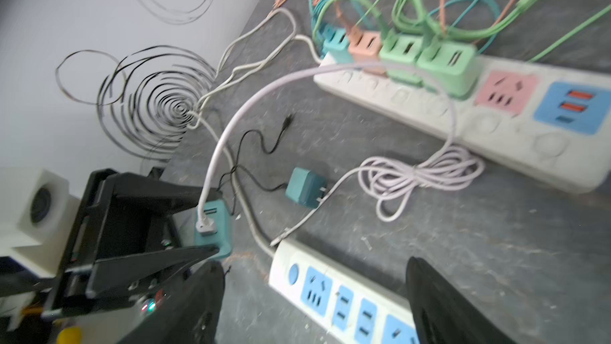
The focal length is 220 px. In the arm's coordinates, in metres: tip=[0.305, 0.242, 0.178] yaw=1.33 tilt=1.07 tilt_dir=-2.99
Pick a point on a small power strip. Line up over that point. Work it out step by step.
Small power strip: pixel (364, 315)
Where the gripper would land: (409, 266)
Error right in the picture ≈ -0.038 m
Error up in the picture ≈ -0.036 m
Picture right, in the arm's axes = (cos(yaw), sin(yaw)) = (cos(1.33), sin(1.33)) = (0.238, 0.971)
Picture up, in the arm's axes = (-sin(yaw), cos(yaw)) = (-0.971, 0.238)
Move = error right × picture right + error up × picture up = -0.038 × (0.238, 0.971) + (-0.036) × (-0.971, 0.238) = (0.026, -0.045) m
Goal = tip + move = (0.305, 0.242) + (0.026, -0.045) = (0.331, 0.197) m
Distance to move = √(0.026² + (-0.045)²) = 0.052 m
Lined up before moving (within 0.02 m)? 0.052 ≥ 0.02, so no
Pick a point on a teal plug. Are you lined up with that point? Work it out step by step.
Teal plug: pixel (306, 185)
Where the gripper would land: (409, 266)
Error right in the picture ≈ -0.103 m
Error up in the picture ≈ 0.086 m
Picture right, in the arm's axes = (cos(yaw), sin(yaw)) = (cos(1.33), sin(1.33)) = (0.238, 0.971)
Picture up, in the arm's axes = (-sin(yaw), cos(yaw)) = (-0.971, 0.238)
Move = error right × picture right + error up × picture up = -0.103 × (0.238, 0.971) + 0.086 × (-0.971, 0.238) = (-0.108, -0.080) m
Goal = tip + move = (0.305, 0.242) + (-0.108, -0.080) = (0.197, 0.162) m
Distance to move = √((-0.108)² + (-0.080)²) = 0.134 m
Lined up (within 0.02 m)? 0.134 ≥ 0.02, so no
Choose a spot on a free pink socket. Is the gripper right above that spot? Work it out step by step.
Free pink socket: pixel (505, 93)
Where the gripper would land: (409, 266)
Error right in the picture ≈ 0.112 m
Error up in the picture ≈ 0.123 m
Picture right, in the arm's axes = (cos(yaw), sin(yaw)) = (cos(1.33), sin(1.33)) = (0.238, 0.971)
Picture up, in the arm's axes = (-sin(yaw), cos(yaw)) = (-0.971, 0.238)
Move = error right × picture right + error up × picture up = 0.112 × (0.238, 0.971) + 0.123 × (-0.971, 0.238) = (-0.093, 0.138) m
Goal = tip + move = (0.305, 0.242) + (-0.093, 0.138) = (0.212, 0.380) m
Distance to move = √((-0.093)² + 0.138²) = 0.166 m
Lined up (within 0.02 m)? 0.166 ≥ 0.02, so no
